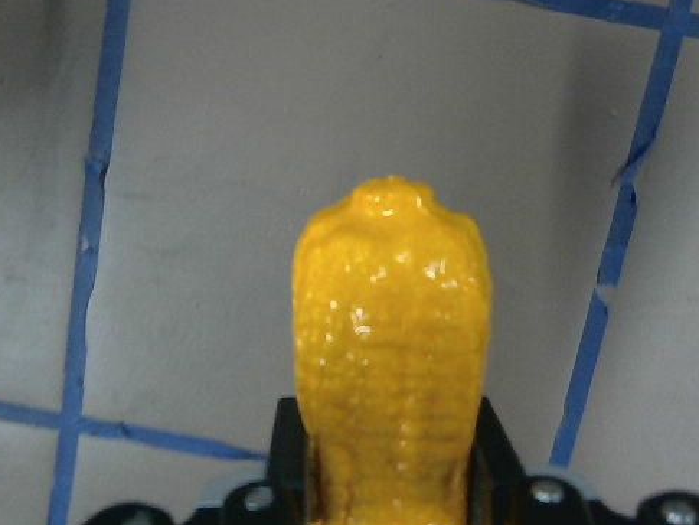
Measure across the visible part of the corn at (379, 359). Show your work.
Physical size: about 4.0 cm
Edges: (296, 359), (484, 359)
Size in pixels = 484 - 296 = 188 px
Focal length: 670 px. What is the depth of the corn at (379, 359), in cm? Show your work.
Depth = focal length * physical size / size in pixels = 670 * 4.0 / 188 = 14.3 cm
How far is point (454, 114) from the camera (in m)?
0.29
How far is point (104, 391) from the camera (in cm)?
32.1
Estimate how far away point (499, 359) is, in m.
0.31
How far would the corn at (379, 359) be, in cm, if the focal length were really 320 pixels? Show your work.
Depth = focal length * physical size / size in pixels = 320 * 4.0 / 188 = 6.8 cm
